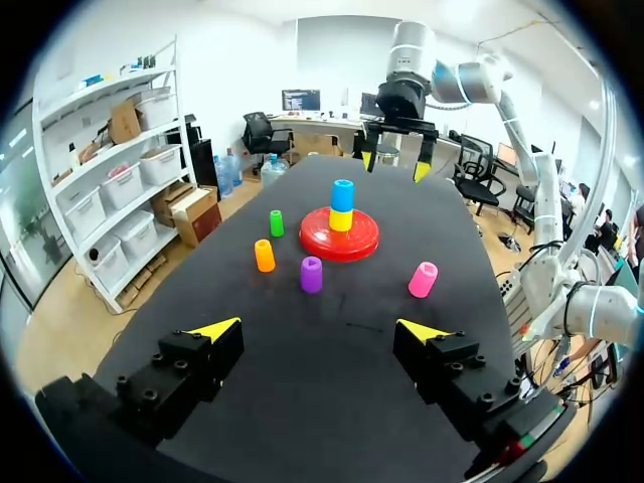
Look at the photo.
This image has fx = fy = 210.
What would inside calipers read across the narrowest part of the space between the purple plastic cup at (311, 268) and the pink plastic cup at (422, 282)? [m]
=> 0.15
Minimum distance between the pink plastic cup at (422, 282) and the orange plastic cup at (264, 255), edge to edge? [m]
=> 0.24
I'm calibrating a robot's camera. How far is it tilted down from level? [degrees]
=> 38
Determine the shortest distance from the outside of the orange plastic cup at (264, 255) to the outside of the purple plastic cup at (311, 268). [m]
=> 0.07
